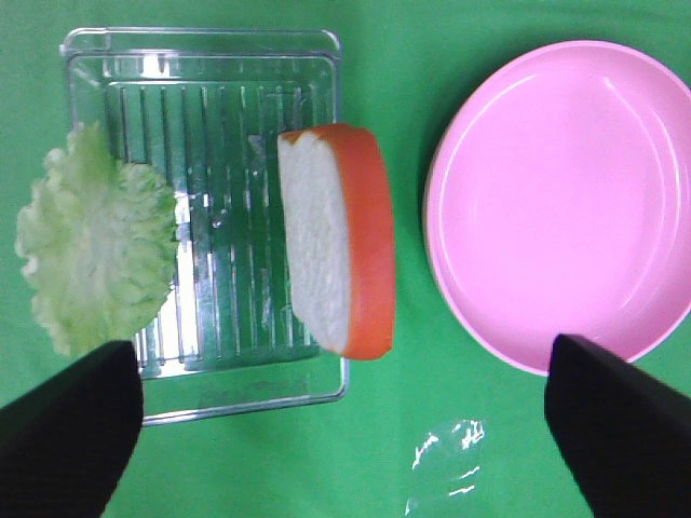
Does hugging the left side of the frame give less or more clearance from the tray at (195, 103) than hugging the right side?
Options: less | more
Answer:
less
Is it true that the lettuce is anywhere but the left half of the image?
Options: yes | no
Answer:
no
